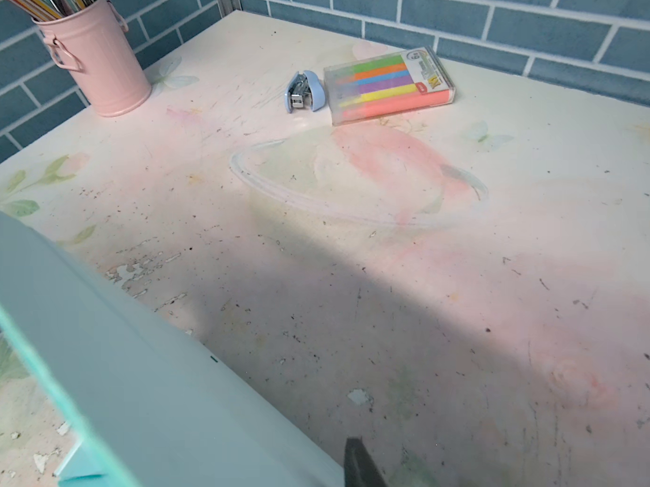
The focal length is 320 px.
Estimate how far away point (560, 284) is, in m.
0.25
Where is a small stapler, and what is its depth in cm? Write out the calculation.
Position in the image: (304, 94)
Edge pixels: (285, 92), (323, 89)
Apparent span = sqrt((323 - 285)**2 + (92 - 89)**2) = 38 px
Actual span ~ 4.8 cm
Distance = focal length * actual span / apparent span = 320 * 4.8 / 38 = 40.4 cm
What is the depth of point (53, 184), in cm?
41.5
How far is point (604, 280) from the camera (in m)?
0.24
